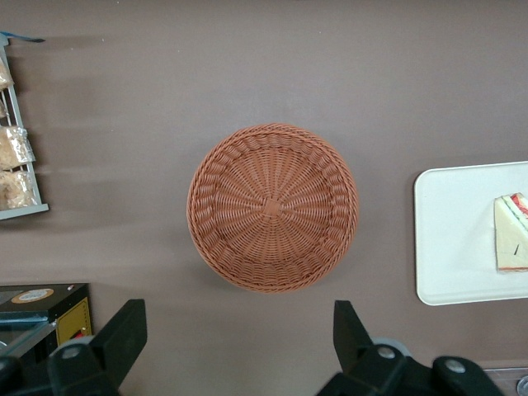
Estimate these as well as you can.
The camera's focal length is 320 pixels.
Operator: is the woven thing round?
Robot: yes, it is
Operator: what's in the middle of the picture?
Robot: a wicker basket
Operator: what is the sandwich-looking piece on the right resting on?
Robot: a white tray
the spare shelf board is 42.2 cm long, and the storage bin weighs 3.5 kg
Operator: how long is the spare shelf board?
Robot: 42.2 cm
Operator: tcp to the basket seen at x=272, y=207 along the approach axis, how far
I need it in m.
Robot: 0.429 meters
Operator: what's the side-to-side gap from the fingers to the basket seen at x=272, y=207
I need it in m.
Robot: 0.026 meters to the right
